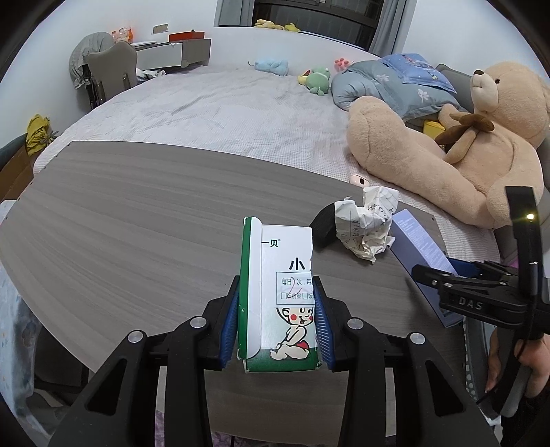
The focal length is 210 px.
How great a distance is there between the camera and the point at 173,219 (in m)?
0.203

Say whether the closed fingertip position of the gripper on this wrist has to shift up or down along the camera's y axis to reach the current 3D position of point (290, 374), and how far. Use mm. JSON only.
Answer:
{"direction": "down", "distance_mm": 70}

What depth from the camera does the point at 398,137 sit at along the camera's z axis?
409 millimetres

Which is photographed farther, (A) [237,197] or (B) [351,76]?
(B) [351,76]

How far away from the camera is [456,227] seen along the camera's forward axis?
18.61 inches

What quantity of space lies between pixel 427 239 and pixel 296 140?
46.3cm

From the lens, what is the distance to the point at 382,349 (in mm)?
61

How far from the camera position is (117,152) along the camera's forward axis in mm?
264

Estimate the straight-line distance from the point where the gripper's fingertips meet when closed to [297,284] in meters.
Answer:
0.030

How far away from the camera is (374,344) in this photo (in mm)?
64

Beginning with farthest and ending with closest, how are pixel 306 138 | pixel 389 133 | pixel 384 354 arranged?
pixel 306 138 > pixel 389 133 > pixel 384 354

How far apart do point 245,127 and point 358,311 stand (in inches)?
22.23

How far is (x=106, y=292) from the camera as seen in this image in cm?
14.1

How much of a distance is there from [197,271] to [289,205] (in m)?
0.126

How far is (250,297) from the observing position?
9.8 centimetres

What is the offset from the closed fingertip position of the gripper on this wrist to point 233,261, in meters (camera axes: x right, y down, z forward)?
(-0.038, -0.011, 0.056)

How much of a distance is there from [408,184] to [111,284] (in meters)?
0.633

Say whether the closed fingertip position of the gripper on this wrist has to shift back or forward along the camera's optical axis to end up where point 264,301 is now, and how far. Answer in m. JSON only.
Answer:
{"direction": "back", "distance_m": 0.032}

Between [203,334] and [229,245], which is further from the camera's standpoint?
[229,245]

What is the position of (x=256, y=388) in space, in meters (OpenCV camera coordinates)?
(-0.015, 0.112, 0.124)

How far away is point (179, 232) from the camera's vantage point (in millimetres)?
195

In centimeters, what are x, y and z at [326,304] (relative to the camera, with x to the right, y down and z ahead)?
(2.3, 3.2, 9.2)

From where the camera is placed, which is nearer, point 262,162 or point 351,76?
point 262,162

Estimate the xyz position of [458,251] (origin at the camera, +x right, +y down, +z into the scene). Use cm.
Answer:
(50.7, 4.7, 42.6)

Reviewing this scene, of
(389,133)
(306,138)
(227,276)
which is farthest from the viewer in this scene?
(306,138)

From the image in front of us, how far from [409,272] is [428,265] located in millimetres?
29

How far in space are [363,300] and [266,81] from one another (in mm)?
1280
